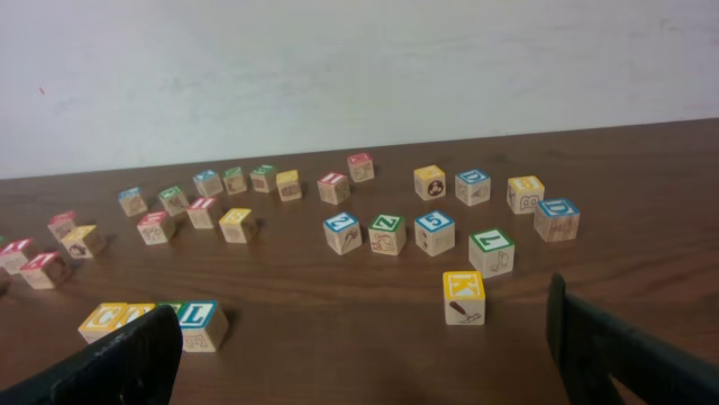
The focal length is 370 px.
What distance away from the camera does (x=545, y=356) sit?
0.26 meters

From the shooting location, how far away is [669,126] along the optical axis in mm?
534

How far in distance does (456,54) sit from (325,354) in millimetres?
454

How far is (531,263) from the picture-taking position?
0.34m

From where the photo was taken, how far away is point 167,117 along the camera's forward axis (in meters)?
0.66

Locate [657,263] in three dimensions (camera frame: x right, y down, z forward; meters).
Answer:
(0.266, 0.055, 0.317)

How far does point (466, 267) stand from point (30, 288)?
1.636 feet

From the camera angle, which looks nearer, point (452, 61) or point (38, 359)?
point (38, 359)

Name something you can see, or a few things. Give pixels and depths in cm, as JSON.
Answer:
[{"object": "yellow block", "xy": [105, 321], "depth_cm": 31.6}]

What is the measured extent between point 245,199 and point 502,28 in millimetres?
442

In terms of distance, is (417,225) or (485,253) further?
(417,225)

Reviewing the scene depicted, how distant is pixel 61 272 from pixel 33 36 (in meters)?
0.46

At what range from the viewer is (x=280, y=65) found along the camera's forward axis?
1.909ft

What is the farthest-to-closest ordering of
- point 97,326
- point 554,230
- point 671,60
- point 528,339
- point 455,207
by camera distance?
1. point 671,60
2. point 455,207
3. point 554,230
4. point 97,326
5. point 528,339

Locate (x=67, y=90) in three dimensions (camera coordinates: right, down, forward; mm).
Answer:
(-526, -201, 659)

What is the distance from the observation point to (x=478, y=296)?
10.91 inches

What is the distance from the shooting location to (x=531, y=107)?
56.2 cm

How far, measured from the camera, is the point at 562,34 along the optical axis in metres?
0.51
